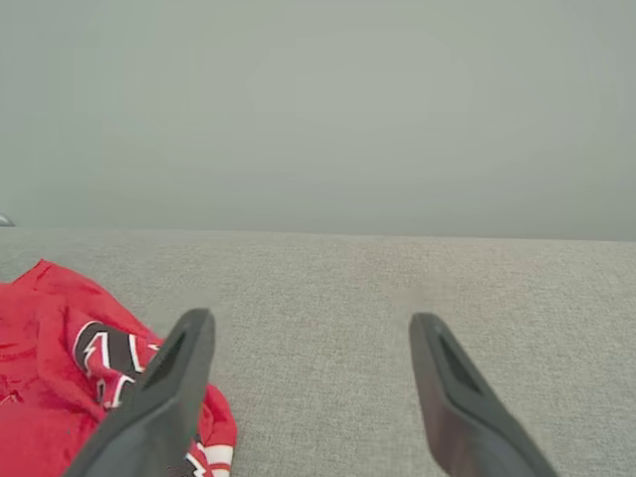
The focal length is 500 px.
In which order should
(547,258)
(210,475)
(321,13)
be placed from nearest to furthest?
(210,475)
(547,258)
(321,13)

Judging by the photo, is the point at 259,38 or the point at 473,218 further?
the point at 473,218

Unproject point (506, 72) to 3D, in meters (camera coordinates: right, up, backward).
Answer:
(0.213, 0.186, -0.580)

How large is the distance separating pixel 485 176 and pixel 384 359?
1.329 ft

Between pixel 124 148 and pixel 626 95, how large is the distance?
0.65 metres

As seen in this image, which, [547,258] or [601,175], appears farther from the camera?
[601,175]

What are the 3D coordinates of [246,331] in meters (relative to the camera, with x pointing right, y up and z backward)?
(-0.050, -0.066, -0.338)

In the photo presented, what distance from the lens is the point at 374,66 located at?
1.977 feet

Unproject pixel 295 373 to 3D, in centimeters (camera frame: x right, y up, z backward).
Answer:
(-1.4, -8.4, -30.2)

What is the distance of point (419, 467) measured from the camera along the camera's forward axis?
0.802 feet

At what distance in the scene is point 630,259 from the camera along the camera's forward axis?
0.42 metres

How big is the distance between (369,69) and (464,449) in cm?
57.8

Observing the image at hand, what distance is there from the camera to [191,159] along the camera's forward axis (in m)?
0.71

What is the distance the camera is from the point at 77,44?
0.65 meters

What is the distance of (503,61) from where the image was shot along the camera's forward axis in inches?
22.65

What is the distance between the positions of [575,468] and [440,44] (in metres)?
0.47

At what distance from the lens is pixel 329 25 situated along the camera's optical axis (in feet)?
1.93

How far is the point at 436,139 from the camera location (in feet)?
2.08

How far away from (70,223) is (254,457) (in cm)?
69.9

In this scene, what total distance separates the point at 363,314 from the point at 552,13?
1.342 ft

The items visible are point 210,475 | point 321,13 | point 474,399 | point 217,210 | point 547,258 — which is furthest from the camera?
point 217,210

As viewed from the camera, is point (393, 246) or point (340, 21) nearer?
point (393, 246)

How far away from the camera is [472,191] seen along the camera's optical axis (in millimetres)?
659
